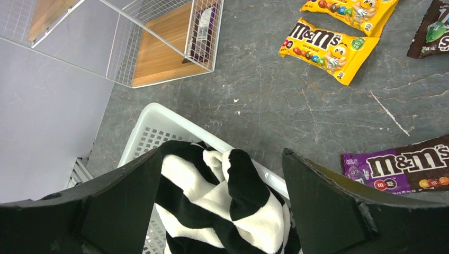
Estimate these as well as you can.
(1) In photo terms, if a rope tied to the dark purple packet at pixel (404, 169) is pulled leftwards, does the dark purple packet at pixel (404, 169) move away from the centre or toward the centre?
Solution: Toward the centre.
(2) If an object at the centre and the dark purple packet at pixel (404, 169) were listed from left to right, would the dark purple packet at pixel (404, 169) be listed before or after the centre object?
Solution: After.
